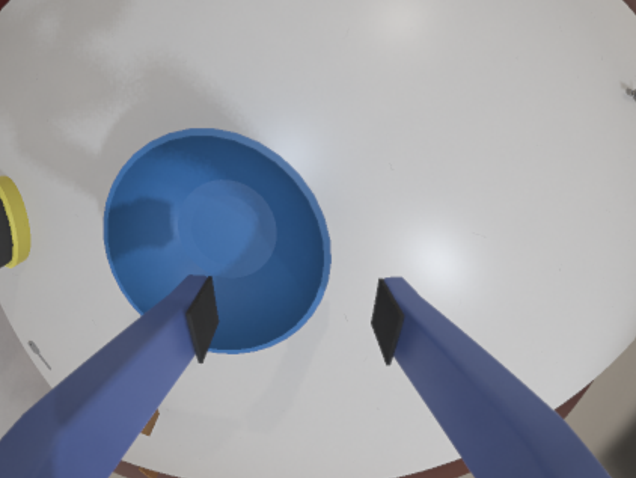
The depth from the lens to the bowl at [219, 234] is 143 mm.
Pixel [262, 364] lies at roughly 184 mm from the camera.
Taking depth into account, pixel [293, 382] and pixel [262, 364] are 32 mm apart.
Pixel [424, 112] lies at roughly 130 mm from the camera.
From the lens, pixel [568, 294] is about 195 mm away.
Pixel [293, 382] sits 193 mm from the camera.
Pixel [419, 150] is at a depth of 138 mm.
